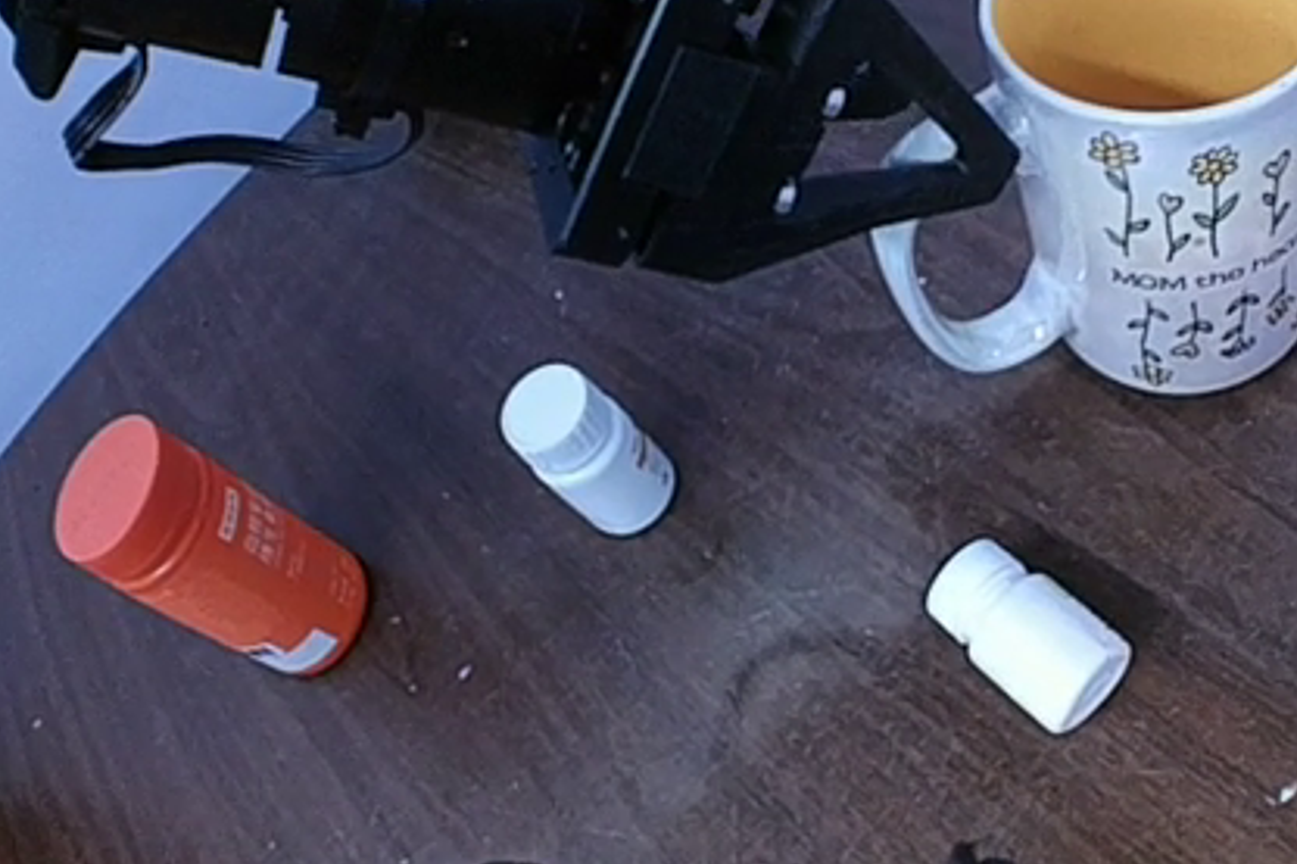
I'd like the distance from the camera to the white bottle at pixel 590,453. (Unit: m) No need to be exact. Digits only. 0.31
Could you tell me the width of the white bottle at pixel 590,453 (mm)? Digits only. 31
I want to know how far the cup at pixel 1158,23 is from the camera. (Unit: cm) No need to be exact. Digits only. 27
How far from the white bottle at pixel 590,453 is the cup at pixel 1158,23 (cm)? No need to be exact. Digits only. 20
